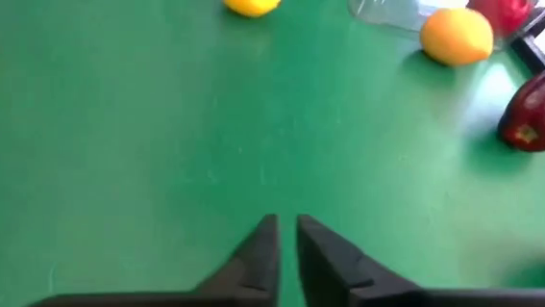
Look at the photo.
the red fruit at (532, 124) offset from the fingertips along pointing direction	0.187 m
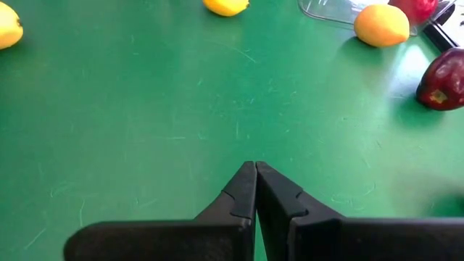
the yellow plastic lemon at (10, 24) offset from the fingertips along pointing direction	0.148 m
